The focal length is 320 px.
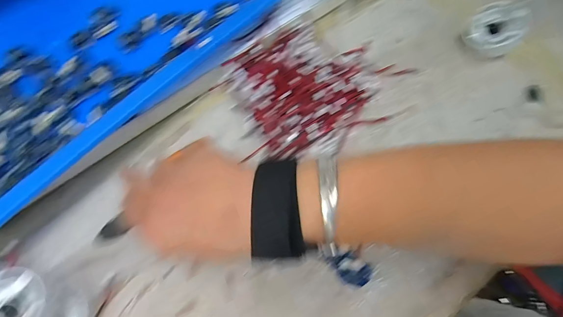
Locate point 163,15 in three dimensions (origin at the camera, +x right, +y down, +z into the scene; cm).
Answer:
(-13.7, -16.5, 36.6)

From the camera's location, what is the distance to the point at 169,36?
1.148ft

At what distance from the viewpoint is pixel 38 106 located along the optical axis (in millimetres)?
313

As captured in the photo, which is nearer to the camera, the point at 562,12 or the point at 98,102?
the point at 98,102

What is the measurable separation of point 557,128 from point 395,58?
17.9cm

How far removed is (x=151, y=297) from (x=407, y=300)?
0.730 feet

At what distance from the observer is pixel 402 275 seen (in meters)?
0.278

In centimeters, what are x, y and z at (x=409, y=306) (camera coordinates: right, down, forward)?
(10.9, 12.6, 26.9)

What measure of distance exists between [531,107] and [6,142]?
53.0 cm

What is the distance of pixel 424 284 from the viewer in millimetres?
272

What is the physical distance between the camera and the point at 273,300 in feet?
0.895

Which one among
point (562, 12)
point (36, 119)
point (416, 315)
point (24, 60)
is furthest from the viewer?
point (562, 12)

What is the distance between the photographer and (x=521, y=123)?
338 mm

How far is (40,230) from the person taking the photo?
294mm

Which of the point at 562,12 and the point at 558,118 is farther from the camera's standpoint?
the point at 562,12

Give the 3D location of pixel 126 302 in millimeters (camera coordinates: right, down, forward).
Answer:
(-137, 127, 280)

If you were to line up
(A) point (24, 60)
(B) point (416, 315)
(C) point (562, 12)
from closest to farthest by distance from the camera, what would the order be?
(B) point (416, 315)
(A) point (24, 60)
(C) point (562, 12)

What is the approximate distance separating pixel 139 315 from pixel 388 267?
0.222 meters

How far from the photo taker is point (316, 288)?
277mm

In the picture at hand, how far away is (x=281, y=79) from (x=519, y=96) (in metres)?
0.265

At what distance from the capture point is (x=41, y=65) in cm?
33.8

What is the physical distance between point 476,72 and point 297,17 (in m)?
0.211

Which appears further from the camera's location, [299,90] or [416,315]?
[299,90]
